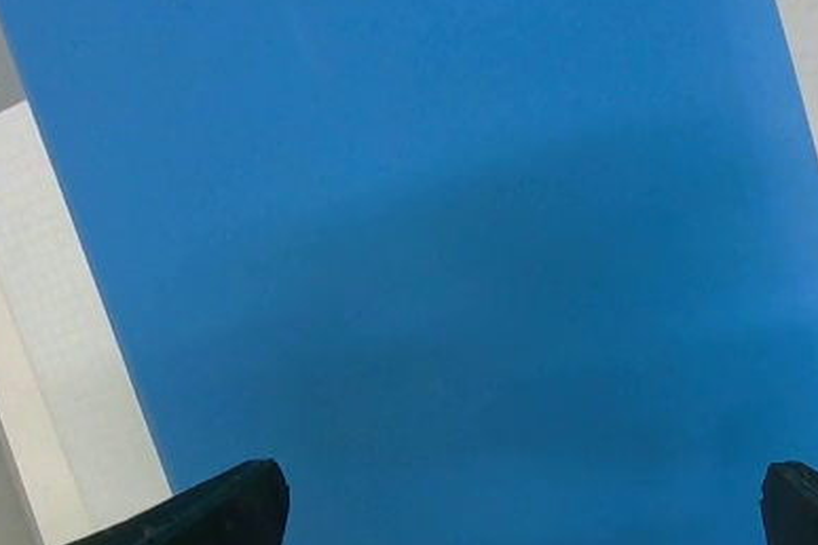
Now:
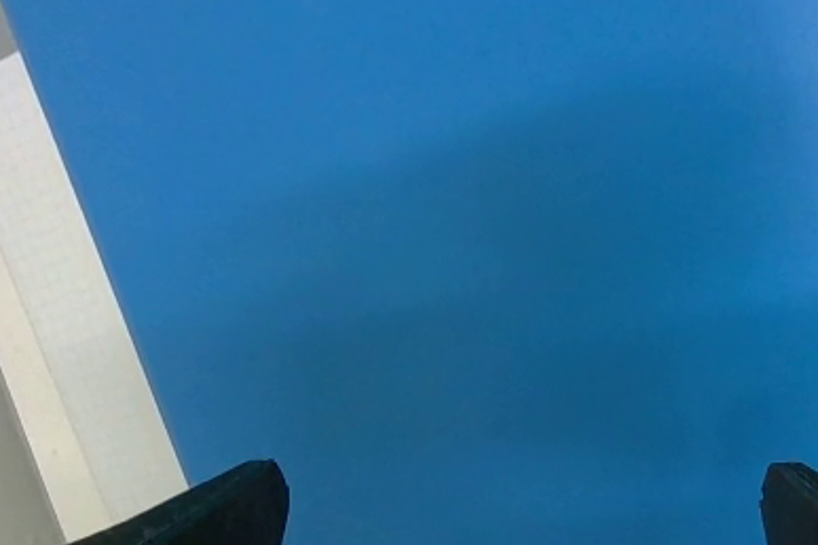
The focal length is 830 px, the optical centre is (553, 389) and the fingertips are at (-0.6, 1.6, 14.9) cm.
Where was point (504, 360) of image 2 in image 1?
[493, 385]
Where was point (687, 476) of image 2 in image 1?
[675, 500]
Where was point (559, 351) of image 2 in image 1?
[546, 378]
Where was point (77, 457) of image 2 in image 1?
[70, 491]
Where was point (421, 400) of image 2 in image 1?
[413, 424]
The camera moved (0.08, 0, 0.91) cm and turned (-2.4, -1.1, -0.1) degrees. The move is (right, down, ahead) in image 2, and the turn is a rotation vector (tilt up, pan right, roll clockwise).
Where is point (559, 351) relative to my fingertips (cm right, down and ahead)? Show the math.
Match in image 1: (546, 378)
Lens distortion: small
With the camera's turn undone = (546, 378) rotated by (2.4, 1.1, 0.1) degrees = (562, 343)
Shift in y = 343 − 351 = -8 px, too small to triangulate
Depth by eye ≈ 20.2 cm
Right of the camera = (x − centre x) × depth / focal length = (559 − 553) × 20.2 / 830 = 0.1 cm
Down from the camera = (y − centre y) × depth / focal length = (351 − 389) × 20.2 / 830 = -0.9 cm
Offset = (right, down, depth) − fingertips = (0.1, -0.9, 20.2) − (-0.6, 1.6, 14.9) = (0.7, -2.5, 5.3) cm
Between the fingers? no
